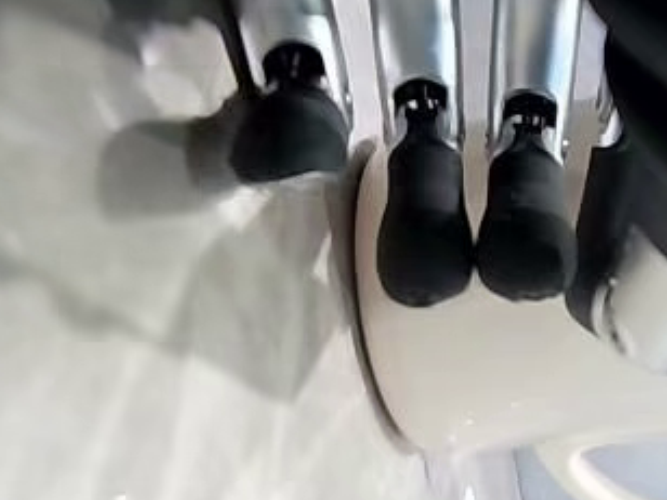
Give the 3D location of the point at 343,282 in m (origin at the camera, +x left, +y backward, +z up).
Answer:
(-0.002, -0.157, -0.007)

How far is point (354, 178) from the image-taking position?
0.173 meters

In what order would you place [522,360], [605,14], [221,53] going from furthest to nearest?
[522,360] → [221,53] → [605,14]

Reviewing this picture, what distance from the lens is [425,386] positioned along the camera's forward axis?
0.164 meters

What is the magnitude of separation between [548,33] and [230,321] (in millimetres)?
76

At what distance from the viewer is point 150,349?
0.293 ft

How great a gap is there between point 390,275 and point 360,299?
38 mm

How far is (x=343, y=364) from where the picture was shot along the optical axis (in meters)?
0.151

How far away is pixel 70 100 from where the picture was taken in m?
0.080

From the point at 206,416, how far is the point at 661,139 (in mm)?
69

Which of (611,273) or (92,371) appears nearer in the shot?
(92,371)

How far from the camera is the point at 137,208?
0.089 m

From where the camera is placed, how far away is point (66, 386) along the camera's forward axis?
76mm

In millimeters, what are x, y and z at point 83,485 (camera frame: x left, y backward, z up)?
(24, -77, -23)

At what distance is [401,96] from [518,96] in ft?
0.082

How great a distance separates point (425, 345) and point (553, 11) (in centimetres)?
8.2

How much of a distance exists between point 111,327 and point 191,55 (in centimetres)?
4.3

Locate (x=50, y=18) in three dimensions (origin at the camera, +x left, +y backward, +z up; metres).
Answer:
(0.028, -0.078, 0.024)

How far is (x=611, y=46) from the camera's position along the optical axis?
0.072 metres

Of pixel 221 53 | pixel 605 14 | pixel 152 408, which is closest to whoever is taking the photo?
pixel 605 14

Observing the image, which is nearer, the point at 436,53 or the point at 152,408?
the point at 152,408

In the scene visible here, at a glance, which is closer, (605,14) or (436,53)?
(605,14)

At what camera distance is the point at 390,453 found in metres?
0.174
